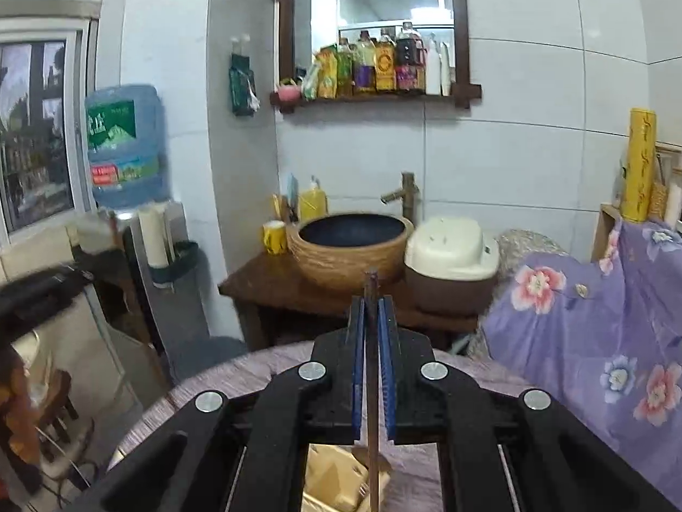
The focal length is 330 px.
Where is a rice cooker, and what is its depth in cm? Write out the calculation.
Pixel: (451, 261)
Endpoints: (405, 263), (498, 268)
Apparent span = √((498 - 405)² + (268 - 263)²) = 93 px
Physical span ≈ 22.8 cm
Distance = focal length · physical span / apparent span = 330 · 22.8 / 93 = 80.9 cm
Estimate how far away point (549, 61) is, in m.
0.949
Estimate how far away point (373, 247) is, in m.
0.888
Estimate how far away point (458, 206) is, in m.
1.196
